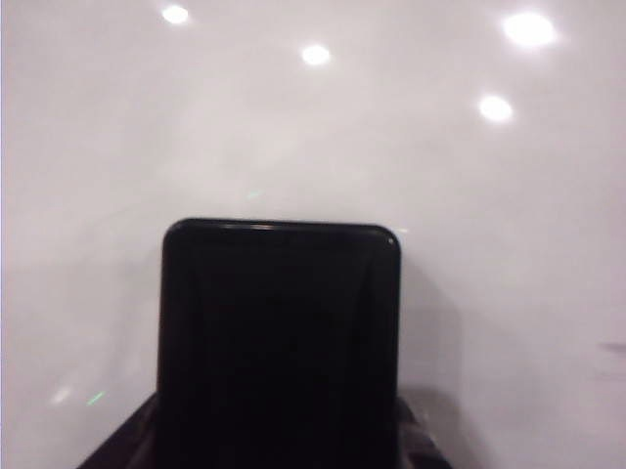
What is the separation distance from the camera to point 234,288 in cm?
9.4

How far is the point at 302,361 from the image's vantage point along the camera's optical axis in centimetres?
9.6

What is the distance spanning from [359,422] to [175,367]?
0.04 meters

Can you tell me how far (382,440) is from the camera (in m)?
0.10

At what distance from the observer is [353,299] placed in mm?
95

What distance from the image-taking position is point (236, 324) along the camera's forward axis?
0.309ft

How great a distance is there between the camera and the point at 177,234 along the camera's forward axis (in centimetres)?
9.2

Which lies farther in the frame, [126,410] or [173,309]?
[126,410]

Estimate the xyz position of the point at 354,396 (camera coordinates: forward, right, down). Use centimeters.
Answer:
(9.6, 0.8, 3.5)

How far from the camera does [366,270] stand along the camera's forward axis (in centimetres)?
9.5

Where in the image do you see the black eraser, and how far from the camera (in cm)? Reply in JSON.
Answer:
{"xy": [282, 332], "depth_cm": 9.5}

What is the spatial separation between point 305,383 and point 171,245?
41mm

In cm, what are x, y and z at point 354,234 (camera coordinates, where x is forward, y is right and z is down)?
(9.5, 0.8, 0.0)

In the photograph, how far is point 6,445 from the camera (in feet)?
0.44

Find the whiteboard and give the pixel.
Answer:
(460,214)

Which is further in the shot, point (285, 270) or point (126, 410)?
point (126, 410)
